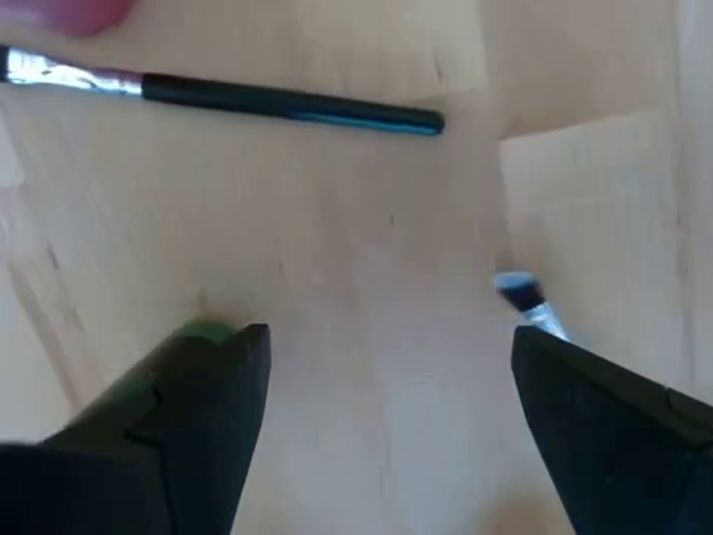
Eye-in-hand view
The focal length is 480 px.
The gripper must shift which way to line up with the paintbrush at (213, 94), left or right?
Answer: left
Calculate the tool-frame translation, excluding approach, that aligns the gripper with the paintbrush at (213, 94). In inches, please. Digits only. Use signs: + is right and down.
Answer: (-1.9, -2.1)
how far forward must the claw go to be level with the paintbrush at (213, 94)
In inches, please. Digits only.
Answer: 1.7
